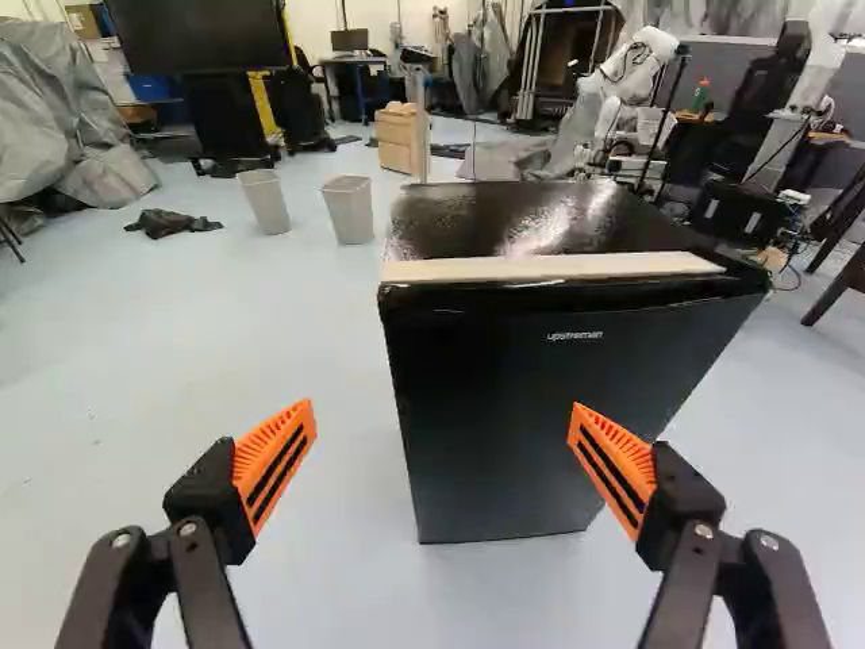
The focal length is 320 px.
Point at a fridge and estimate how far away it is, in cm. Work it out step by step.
Position in the image: (539, 392)
Opposite edges: (390, 364), (719, 354)
Size in the image = √((719 - 390)² + (364 - 354)²) = 329 px
Physical size ≈ 46.1 cm
Depth = focal length · physical size / size in the image = 320 · 46.1 / 329 = 44.8 cm
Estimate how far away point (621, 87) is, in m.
2.008
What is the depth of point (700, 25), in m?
2.496
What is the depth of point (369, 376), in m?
1.314
